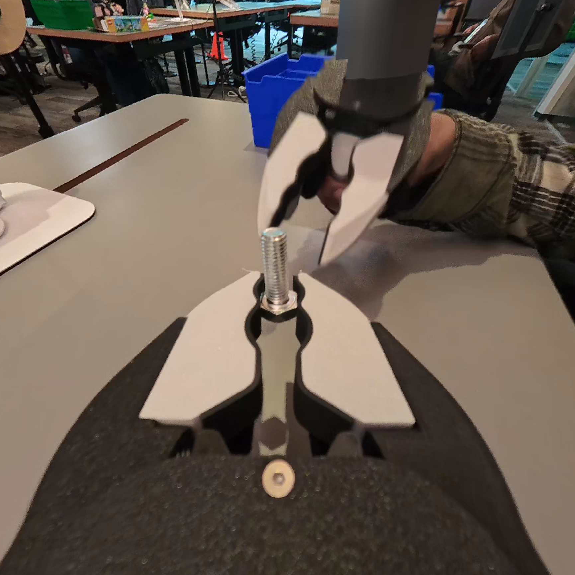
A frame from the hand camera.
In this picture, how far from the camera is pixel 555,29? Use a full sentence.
The camera is separated from pixel 555,29 by 52.5 inches.
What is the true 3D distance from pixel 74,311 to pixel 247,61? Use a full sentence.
The Euclidean distance from pixel 74,311 to pixel 247,61 measures 191.8 inches.
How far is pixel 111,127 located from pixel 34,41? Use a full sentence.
The vector from pixel 111,127 to pixel 34,41 has a length of 242.6 inches.
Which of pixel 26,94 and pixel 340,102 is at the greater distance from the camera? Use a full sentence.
Comparing pixel 26,94 with pixel 340,102, the object at greater depth is pixel 26,94.
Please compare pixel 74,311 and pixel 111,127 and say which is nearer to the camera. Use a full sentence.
Between pixel 74,311 and pixel 111,127, the one more in the foreground is pixel 74,311.
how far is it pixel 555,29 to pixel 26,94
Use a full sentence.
A string stretched from pixel 555,29 to pixel 26,94 would measure 88.3 inches.
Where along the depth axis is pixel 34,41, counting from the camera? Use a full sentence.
The range from the camera to pixel 34,41 is 163.6 inches.
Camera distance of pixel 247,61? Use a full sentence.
In this image, the depth of pixel 247,61 is roughly 152.1 inches.
